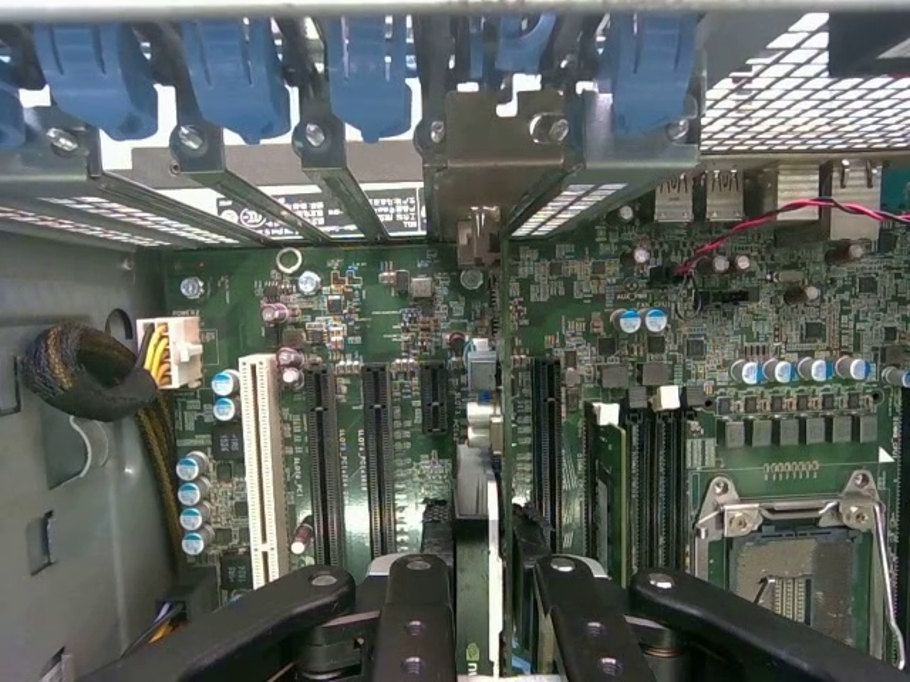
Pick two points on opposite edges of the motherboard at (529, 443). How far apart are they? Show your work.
Physical size: about 26.8 cm
Endpoints: (184, 457), (900, 430)
Apparent size = sqrt((900 - 184)^2 + (457 - 430)^2) = 717 px
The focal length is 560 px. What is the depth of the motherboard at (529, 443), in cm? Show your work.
Depth = focal length * physical size / apparent size = 560 * 26.8 / 717 = 20.9 cm
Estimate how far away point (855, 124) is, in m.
0.14
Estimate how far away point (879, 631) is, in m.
0.22
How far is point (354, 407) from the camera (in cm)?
20.5
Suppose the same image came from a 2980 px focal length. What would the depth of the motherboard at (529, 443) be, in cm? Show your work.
Depth = focal length * physical size / apparent size = 2980 * 26.8 / 717 = 111.4 cm
